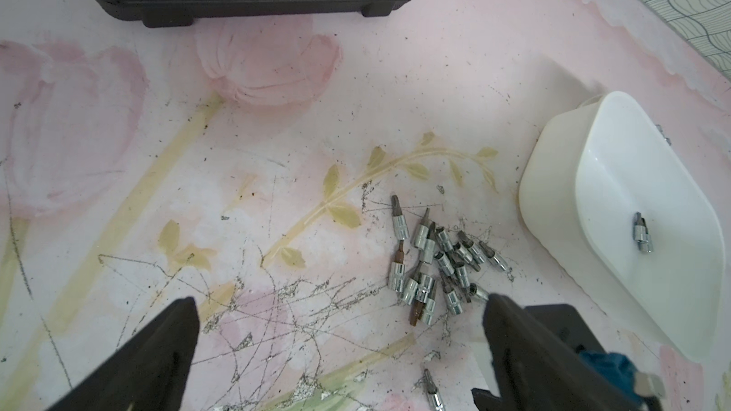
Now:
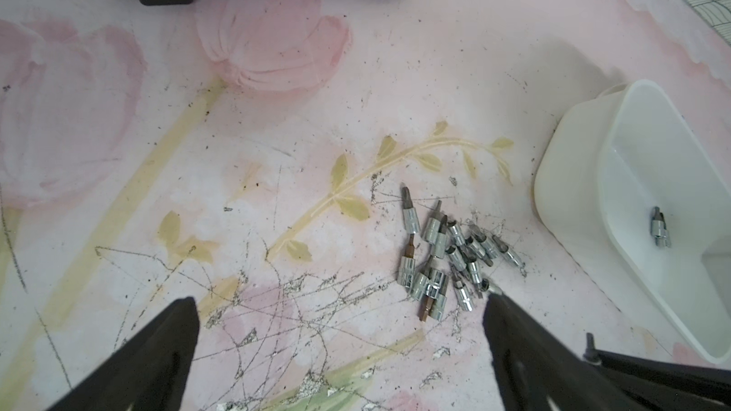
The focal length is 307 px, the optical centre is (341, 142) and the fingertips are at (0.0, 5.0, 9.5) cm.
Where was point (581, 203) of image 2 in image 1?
[563, 209]
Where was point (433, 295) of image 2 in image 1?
[422, 299]
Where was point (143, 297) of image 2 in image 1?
[143, 303]
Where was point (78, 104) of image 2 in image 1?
[84, 120]
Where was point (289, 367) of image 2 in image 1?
[284, 371]
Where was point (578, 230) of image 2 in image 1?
[562, 235]
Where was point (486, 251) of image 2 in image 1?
[473, 256]
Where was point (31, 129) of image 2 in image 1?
[40, 144]
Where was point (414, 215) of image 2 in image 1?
[403, 222]
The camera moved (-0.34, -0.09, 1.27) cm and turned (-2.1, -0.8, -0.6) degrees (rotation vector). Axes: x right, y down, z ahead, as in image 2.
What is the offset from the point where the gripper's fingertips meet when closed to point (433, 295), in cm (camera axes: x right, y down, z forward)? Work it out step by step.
In image 1: (422, 299)
Lens distortion: small
Without the rotation = (422, 299) rotated by (2.1, 0.8, 0.6) degrees = (424, 286)
Shift in x = 424 - 433 = -9 px, too small to triangulate
Depth: about 23.8 cm
Right of the camera: about 7.2 cm
Down from the camera: about 11.1 cm
Offset = (right, down, depth) - fingertips = (7.2, 11.1, 23.8) - (0.0, 5.0, 9.5) = (7.2, 6.1, 14.3) cm
Between the fingers? no
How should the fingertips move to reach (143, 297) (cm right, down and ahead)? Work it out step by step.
In image 1: (143, 303)
Lens distortion: small, but non-square pixels can throw off triangulation
Depth: about 17.4 cm
Right of the camera: about -11.2 cm
Down from the camera: about 8.2 cm
Offset = (right, down, depth) - fingertips = (-11.2, 8.2, 17.4) - (0.0, 5.0, 9.5) = (-11.2, 3.2, 7.9) cm
Between the fingers? no
